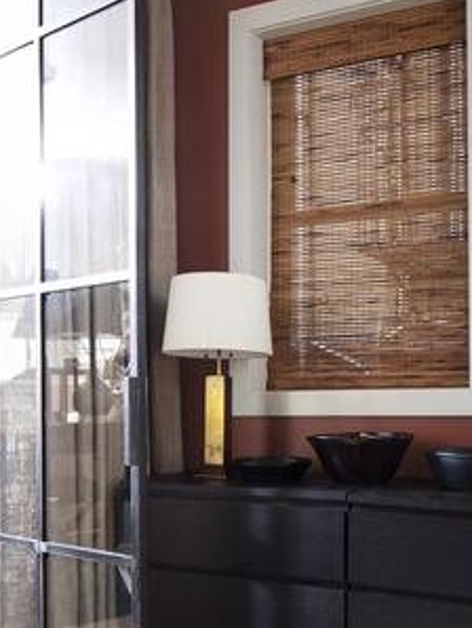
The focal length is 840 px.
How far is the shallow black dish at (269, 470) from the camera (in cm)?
254.8
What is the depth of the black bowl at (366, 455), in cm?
243.8
